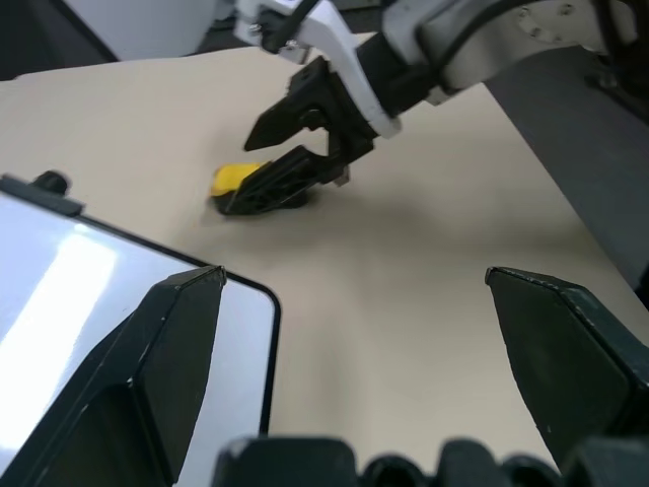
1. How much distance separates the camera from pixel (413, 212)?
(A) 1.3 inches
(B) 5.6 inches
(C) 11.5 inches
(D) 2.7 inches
C
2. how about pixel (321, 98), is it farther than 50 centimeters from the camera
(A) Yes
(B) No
B
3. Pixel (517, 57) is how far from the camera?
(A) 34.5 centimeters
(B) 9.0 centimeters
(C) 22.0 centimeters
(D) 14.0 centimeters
C
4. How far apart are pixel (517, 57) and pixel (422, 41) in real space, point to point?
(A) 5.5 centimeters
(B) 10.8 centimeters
A
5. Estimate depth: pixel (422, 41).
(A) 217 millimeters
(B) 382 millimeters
A
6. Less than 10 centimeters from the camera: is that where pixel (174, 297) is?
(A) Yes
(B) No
A
